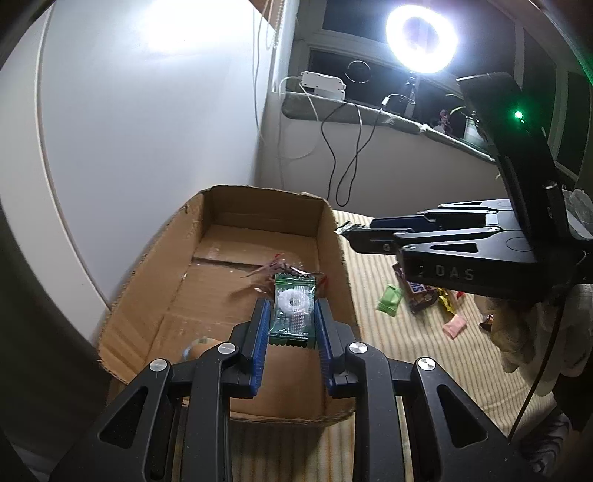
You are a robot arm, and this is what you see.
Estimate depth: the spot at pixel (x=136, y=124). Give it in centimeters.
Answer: approximately 14.1 cm
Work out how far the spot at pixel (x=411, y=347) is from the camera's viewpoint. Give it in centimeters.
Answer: approximately 19.8 cm
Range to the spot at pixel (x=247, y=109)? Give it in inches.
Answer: approximately 16.9 in
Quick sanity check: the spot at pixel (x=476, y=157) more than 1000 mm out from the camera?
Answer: no
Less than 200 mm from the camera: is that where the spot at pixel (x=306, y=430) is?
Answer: yes
